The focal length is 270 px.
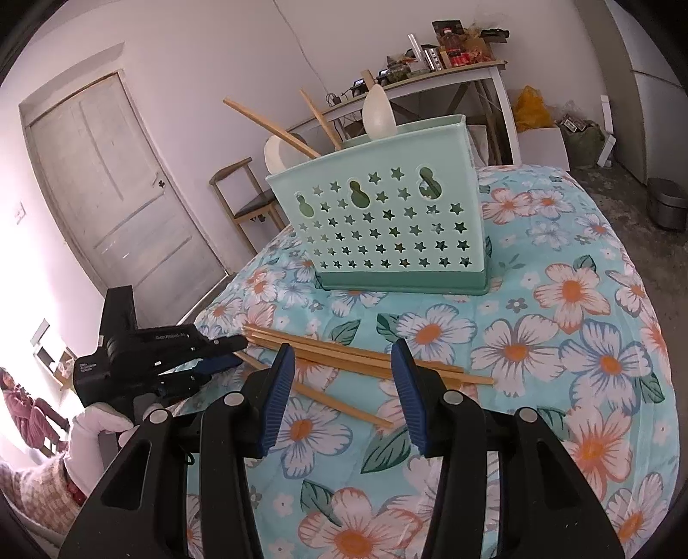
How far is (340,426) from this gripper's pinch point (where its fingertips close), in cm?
6.8

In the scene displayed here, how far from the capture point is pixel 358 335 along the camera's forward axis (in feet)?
0.742

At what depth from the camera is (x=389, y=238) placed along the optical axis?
221 mm

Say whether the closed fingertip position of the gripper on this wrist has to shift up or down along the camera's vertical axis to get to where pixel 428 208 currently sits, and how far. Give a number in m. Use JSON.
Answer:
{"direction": "up", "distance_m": 0.093}

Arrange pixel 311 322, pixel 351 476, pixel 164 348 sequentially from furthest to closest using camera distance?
1. pixel 311 322
2. pixel 164 348
3. pixel 351 476

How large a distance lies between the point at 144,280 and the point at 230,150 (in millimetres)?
1086

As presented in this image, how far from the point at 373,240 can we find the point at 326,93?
2712 millimetres

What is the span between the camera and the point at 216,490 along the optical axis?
0.041 metres

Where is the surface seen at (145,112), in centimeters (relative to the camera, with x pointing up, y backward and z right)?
(112.2, -108.4, -126.9)

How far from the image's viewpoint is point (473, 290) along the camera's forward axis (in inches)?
8.21

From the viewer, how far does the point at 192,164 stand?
141.3 cm

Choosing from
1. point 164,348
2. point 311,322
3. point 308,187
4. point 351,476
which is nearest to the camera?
point 351,476

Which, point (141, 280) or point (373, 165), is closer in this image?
point (373, 165)

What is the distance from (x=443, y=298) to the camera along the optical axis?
217mm

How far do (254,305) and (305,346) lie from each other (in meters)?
0.116

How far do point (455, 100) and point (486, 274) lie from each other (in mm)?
1817

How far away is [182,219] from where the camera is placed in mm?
1610

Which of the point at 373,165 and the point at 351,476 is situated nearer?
the point at 351,476

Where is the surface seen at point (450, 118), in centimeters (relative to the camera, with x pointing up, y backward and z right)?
(13.3, -16.8, 8.8)

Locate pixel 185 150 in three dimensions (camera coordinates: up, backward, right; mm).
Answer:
(882, -1358, -1021)

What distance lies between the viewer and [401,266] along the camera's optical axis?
0.776 ft

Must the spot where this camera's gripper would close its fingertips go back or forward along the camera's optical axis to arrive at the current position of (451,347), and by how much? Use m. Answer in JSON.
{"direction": "forward", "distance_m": 0.048}

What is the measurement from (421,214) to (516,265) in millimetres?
103

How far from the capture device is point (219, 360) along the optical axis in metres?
0.249

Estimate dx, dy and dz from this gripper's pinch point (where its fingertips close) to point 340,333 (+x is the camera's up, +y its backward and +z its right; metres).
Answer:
(-0.007, -0.106, -0.001)

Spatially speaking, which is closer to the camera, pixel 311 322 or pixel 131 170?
pixel 311 322

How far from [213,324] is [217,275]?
1.720m
